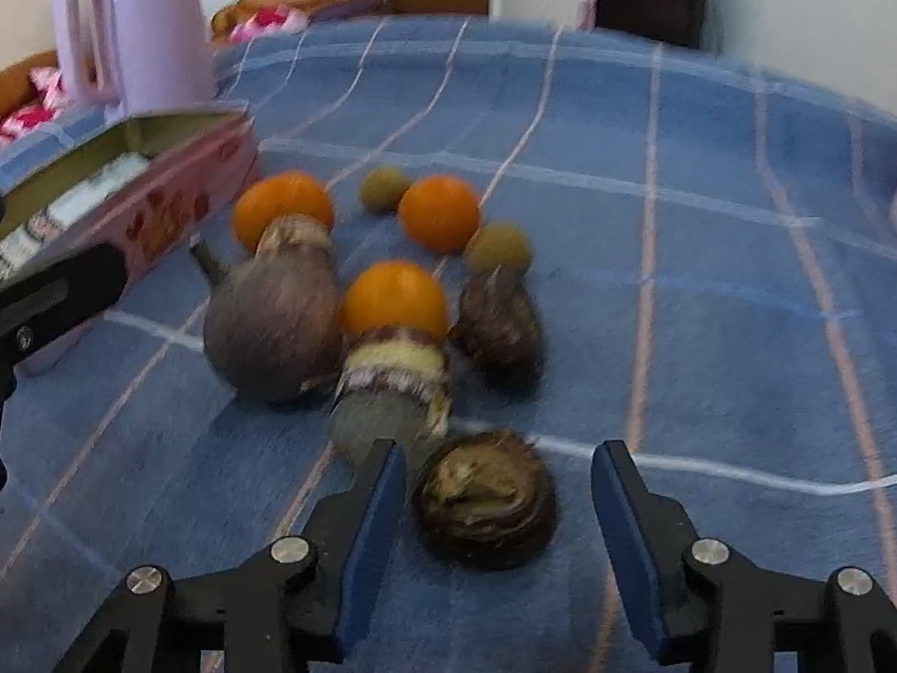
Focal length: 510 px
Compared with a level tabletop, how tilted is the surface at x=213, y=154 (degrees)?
approx. 84 deg
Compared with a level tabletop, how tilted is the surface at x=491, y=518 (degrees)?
approx. 34 deg
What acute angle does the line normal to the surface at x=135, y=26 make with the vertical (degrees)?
approx. 89 deg
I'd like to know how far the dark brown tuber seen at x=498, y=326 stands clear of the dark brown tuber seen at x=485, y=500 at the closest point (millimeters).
approx. 28 millimeters
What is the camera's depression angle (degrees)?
approx. 43 deg
